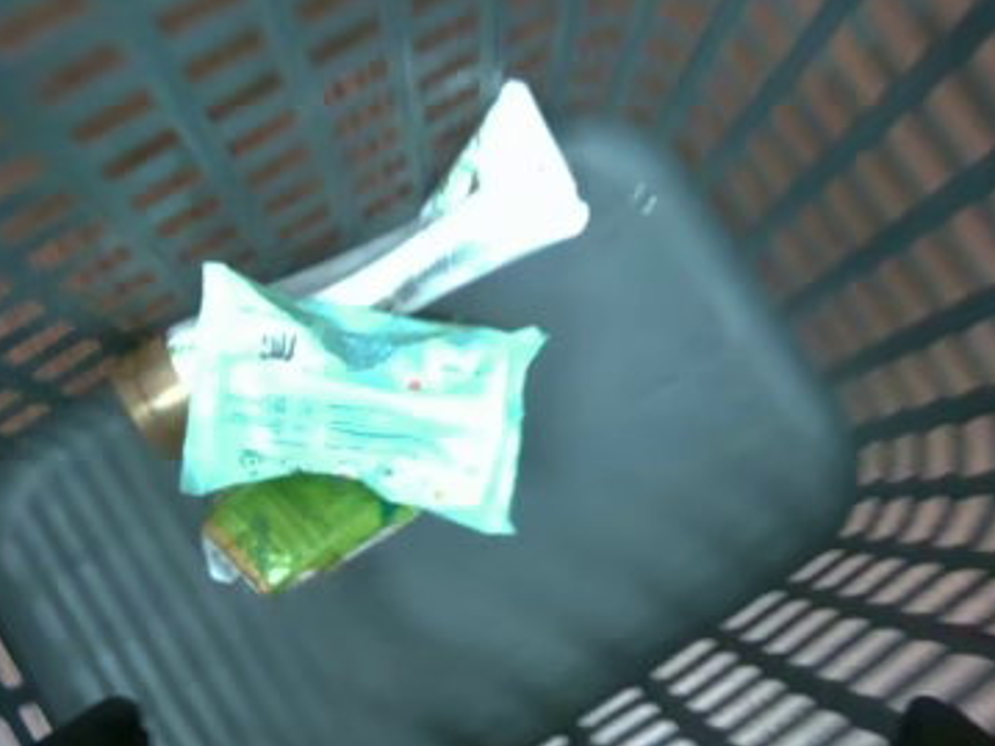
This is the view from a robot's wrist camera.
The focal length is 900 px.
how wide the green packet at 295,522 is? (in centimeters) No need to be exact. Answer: Probably around 4 centimeters.
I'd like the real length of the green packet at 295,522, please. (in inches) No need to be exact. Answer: Estimated 3 inches.
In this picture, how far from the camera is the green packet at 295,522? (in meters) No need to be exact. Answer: About 0.35 meters from the camera.
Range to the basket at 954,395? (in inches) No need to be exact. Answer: 13 inches from the camera.
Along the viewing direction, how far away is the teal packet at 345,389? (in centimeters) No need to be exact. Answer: The depth is 33 centimeters.
